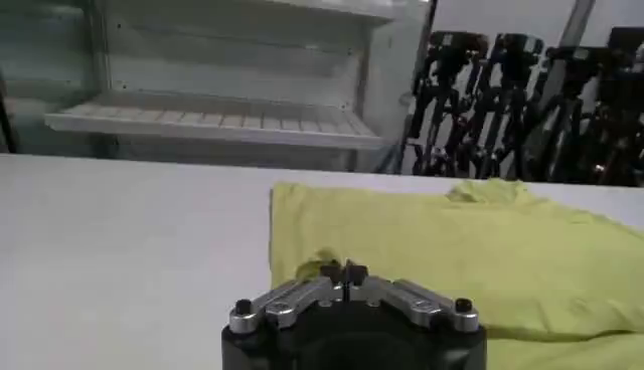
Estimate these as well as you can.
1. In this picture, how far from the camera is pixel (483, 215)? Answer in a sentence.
Pixel (483, 215) appears at a camera distance of 18.0 inches.
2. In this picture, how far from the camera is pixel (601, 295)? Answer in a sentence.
Pixel (601, 295) appears at a camera distance of 12.7 inches.
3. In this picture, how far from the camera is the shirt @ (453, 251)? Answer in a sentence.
The shirt @ (453, 251) appears at a camera distance of 14.3 inches.
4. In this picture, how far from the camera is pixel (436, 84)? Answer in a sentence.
Pixel (436, 84) appears at a camera distance of 45.2 inches.
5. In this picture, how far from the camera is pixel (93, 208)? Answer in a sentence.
Pixel (93, 208) appears at a camera distance of 14.0 inches.
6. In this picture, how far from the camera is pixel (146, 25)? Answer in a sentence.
Pixel (146, 25) appears at a camera distance of 42.9 inches.
